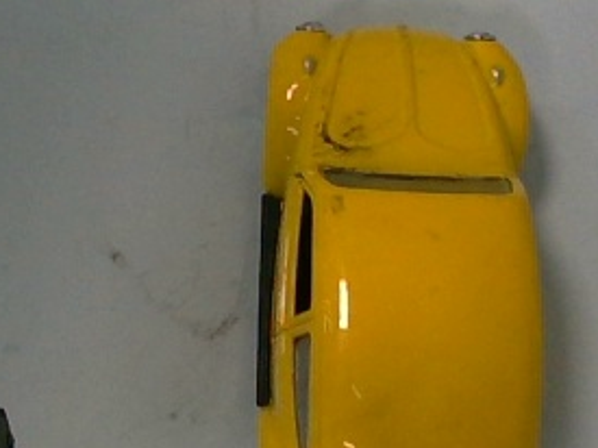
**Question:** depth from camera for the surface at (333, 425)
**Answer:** Maybe 12.2 centimetres.

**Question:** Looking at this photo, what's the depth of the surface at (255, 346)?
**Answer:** Maybe 16.0 centimetres.

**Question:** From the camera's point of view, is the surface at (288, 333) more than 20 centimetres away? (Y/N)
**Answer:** N

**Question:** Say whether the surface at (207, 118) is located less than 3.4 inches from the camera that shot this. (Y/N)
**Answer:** N

